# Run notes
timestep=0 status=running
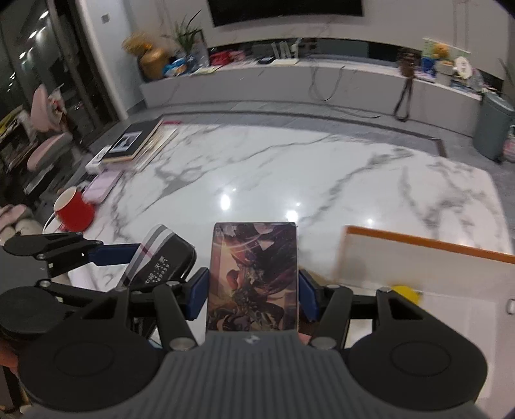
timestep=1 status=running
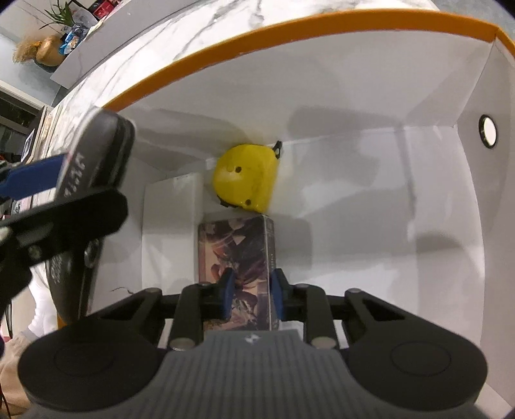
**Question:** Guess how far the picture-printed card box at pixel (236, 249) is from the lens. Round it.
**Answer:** 7in

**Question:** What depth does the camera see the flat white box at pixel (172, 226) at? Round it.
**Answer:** 8in

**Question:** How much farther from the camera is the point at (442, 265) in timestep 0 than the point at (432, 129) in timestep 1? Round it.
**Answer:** 3in

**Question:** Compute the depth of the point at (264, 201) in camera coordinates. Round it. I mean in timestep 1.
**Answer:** 7in

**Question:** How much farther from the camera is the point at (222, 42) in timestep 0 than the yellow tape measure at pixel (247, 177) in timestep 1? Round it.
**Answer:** 62in

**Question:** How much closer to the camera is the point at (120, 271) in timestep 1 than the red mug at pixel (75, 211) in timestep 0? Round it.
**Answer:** 11in

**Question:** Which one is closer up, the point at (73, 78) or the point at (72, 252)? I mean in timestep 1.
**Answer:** the point at (72, 252)

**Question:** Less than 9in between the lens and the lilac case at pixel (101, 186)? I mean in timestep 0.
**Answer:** nope

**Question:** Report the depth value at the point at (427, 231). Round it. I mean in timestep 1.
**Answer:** 6in

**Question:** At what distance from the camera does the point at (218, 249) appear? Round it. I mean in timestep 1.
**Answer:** 7in

